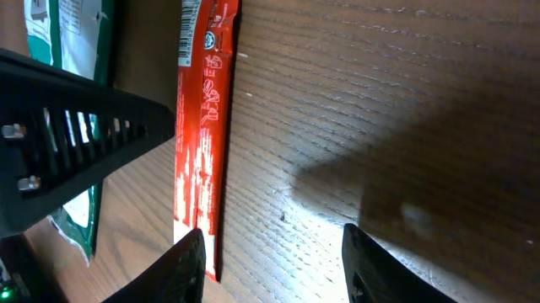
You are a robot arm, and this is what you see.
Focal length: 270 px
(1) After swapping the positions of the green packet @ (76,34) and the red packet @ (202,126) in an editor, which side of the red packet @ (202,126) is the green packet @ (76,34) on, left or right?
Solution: right
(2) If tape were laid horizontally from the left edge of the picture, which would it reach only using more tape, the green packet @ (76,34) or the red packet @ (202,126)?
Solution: the red packet
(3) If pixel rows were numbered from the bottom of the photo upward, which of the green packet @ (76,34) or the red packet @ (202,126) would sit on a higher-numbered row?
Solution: the green packet
